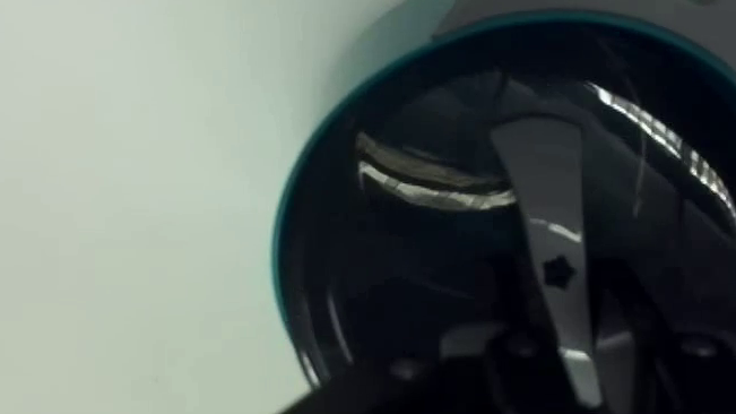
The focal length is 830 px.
Input: Which object, the point at (626, 191) or the point at (242, 120), has more distance to the camera?
Output: The point at (242, 120)
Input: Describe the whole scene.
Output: A glossy, dark, rounded object with a teal rim fills much of the right side, with bright reflections on its surface. A tapered grey piece with a small dark star-like mark lies across it, and dark gripper parts show along the bottom. The left side is a plain, pale surface.
Input: What's the camera-distance offset of the point at (409, 20) beyond the point at (403, 272)?
Output: About 5 centimeters
Input: The point at (520, 336) is how far from the camera?
Output: About 13 centimeters
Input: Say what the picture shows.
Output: A close-up of a shiny dark round object with a teal edge against a pale surface, with a grey tapered piece in front of it.
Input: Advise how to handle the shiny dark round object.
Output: Grip gently to avoid scratching it.
